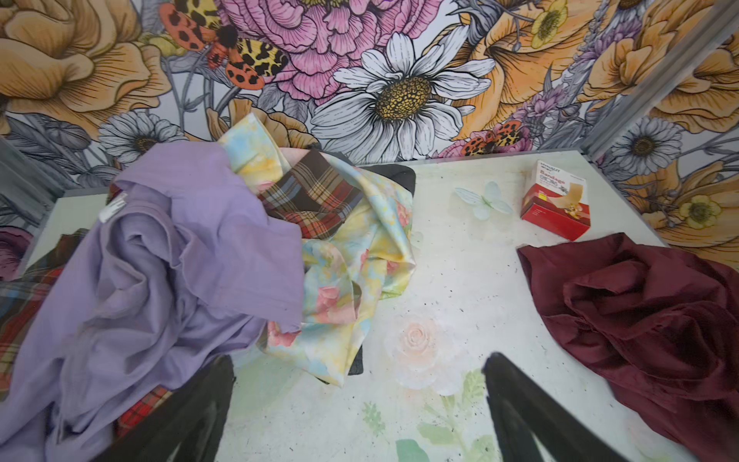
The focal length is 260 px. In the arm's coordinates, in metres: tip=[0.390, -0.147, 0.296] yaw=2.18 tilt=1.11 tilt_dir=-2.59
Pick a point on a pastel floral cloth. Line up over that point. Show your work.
Pastel floral cloth: pixel (360, 265)
Going straight down, the gripper lands at: (334, 412)
Error right in the picture ~ 0.023 m
Error up in the picture ~ 0.145 m
Picture right, in the arm's axes = (cos(yaw), sin(yaw)) = (cos(2.18), sin(2.18)) = (-0.572, 0.820)
Picture up, in the arm's axes = (-sin(yaw), cos(yaw)) = (-0.820, -0.572)
Move = error right * picture right + error up * picture up = 0.023 * (-0.572, 0.820) + 0.145 * (-0.820, -0.572) = (-0.132, -0.064) m
Goal = tip + move = (0.390, -0.147) + (-0.132, -0.064) = (0.258, -0.211) m
Length of the move = sqrt((-0.132)**2 + (-0.064)**2) = 0.147 m
Lined up before moving (within 0.02 m)? 0.147 >= 0.02, so no
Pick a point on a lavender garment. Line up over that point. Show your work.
Lavender garment: pixel (188, 303)
Going straight down, the gripper lands at: (334, 412)
Error right in the picture ~ -0.162 m
Error up in the picture ~ 0.086 m
Picture right, in the arm's axes = (cos(yaw), sin(yaw)) = (cos(2.18), sin(2.18)) = (-0.572, 0.820)
Picture up, in the arm's axes = (-sin(yaw), cos(yaw)) = (-0.820, -0.572)
Move = error right * picture right + error up * picture up = -0.162 * (-0.572, 0.820) + 0.086 * (-0.820, -0.572) = (0.022, -0.182) m
Goal = tip + move = (0.390, -0.147) + (0.022, -0.182) = (0.412, -0.329) m
Length of the move = sqrt(0.022**2 + (-0.182)**2) = 0.183 m
Lined up before moving (within 0.02 m)? 0.183 >= 0.02, so no
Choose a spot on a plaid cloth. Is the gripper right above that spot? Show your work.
Plaid cloth: pixel (311, 198)
Going straight down, the gripper lands at: (334, 412)
Error right in the picture ~ -0.046 m
Error up in the picture ~ 0.232 m
Picture right, in the arm's axes = (cos(yaw), sin(yaw)) = (cos(2.18), sin(2.18)) = (-0.572, 0.820)
Picture up, in the arm's axes = (-sin(yaw), cos(yaw)) = (-0.820, -0.572)
Move = error right * picture right + error up * picture up = -0.046 * (-0.572, 0.820) + 0.232 * (-0.820, -0.572) = (-0.164, -0.170) m
Goal = tip + move = (0.390, -0.147) + (-0.164, -0.170) = (0.226, -0.317) m
Length of the move = sqrt((-0.164)**2 + (-0.170)**2) = 0.236 m
Lined up (within 0.02 m)? 0.236 >= 0.02, so no
